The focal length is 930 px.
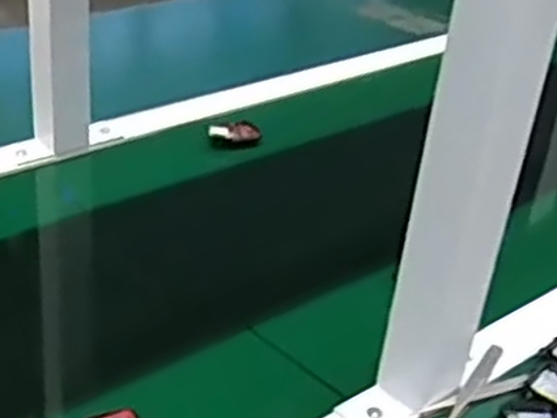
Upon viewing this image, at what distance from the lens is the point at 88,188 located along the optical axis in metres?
0.85

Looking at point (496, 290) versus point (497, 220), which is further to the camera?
point (496, 290)

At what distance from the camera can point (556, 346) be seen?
2.156 ft

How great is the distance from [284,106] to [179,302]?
21.3 centimetres

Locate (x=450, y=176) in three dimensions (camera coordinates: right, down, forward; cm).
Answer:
(9.4, -1.7, 51.9)

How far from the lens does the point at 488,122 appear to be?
0.50 meters

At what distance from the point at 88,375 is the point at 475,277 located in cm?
52.3

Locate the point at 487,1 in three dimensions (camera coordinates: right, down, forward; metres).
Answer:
(0.102, -0.101, 0.468)

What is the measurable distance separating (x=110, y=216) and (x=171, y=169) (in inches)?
2.99

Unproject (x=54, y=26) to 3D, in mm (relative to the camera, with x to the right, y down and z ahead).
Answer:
(-191, -156, 783)

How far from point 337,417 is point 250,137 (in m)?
0.39

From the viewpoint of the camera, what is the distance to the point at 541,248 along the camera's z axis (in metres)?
1.57

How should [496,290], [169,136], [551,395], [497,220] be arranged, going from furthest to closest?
1. [496,290]
2. [169,136]
3. [551,395]
4. [497,220]

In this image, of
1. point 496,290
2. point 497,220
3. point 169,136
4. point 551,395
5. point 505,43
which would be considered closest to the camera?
point 505,43

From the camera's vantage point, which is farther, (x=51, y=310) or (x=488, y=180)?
(x=51, y=310)

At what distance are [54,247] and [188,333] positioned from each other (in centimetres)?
15.8

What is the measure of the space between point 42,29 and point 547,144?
924 mm

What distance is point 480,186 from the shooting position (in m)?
0.51

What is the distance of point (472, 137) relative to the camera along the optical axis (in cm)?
50.1

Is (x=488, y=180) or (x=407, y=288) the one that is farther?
(x=407, y=288)

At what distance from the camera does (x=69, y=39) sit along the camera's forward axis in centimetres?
79.4

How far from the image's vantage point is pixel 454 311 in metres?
0.55

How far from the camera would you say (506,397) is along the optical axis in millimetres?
599
